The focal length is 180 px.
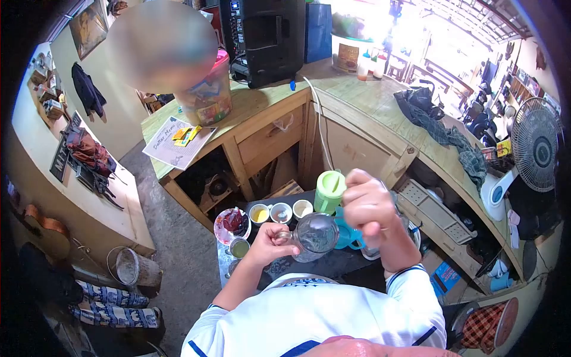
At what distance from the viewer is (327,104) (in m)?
0.85

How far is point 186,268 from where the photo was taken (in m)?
1.31

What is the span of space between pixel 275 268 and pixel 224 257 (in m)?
0.22

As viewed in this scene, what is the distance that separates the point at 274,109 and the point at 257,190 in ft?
1.66

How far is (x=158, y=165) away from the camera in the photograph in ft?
1.85

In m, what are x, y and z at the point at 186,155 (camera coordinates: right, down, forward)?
(-0.363, -0.064, 0.573)

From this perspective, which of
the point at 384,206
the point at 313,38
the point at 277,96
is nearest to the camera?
the point at 384,206

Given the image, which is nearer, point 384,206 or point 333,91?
point 384,206

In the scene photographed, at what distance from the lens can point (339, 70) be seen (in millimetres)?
956

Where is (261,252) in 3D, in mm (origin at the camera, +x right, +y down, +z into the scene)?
(-49, 141, 308)

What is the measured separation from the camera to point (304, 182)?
4.740 ft

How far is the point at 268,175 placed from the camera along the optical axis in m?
1.11

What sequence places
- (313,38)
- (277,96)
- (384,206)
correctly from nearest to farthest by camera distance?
(384,206) < (277,96) < (313,38)

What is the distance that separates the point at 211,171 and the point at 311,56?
90.7 cm

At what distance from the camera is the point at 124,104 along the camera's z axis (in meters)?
1.86

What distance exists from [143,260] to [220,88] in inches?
60.50

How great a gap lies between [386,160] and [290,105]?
1.693 feet

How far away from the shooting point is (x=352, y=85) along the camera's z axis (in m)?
0.84

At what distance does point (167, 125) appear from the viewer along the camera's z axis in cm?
67.4

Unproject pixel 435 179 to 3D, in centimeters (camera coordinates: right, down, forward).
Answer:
(86.2, 3.1, 82.8)

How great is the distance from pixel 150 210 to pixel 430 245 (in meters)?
2.77

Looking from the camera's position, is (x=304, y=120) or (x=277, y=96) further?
(x=304, y=120)
